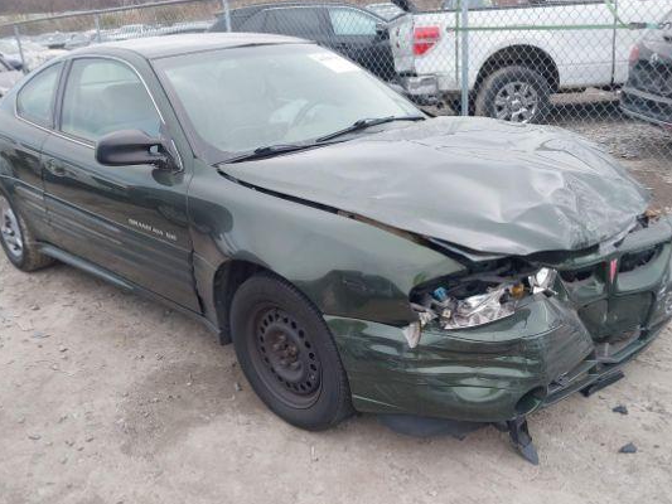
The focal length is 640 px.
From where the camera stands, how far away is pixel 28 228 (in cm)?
449

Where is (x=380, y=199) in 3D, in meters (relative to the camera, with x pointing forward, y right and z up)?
(2.44, 0.17, 0.20)

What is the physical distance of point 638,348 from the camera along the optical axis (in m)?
2.75

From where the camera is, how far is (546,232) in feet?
7.48

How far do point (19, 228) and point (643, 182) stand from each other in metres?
5.16

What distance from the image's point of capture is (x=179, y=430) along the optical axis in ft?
9.56

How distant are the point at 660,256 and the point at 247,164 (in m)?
1.86

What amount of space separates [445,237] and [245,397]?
1.43 metres

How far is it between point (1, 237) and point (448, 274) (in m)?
4.09

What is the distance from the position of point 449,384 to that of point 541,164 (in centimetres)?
104

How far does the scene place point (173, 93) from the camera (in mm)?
3156

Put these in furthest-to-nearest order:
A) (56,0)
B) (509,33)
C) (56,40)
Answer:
(56,0) → (56,40) → (509,33)

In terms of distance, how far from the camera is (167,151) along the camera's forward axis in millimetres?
3045

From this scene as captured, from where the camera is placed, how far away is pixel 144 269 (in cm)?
340

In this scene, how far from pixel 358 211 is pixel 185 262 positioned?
42.2 inches

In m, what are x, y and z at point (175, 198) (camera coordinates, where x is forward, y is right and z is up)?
(3.01, -0.75, 0.25)

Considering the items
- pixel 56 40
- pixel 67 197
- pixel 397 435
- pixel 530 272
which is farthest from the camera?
pixel 56 40

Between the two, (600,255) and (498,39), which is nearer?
(600,255)

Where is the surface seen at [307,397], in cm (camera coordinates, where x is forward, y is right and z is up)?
(277, -13, -63)

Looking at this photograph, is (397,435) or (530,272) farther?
(397,435)

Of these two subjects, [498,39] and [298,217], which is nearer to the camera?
[298,217]

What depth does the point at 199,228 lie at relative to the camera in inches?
115

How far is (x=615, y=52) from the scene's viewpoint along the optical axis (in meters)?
7.04
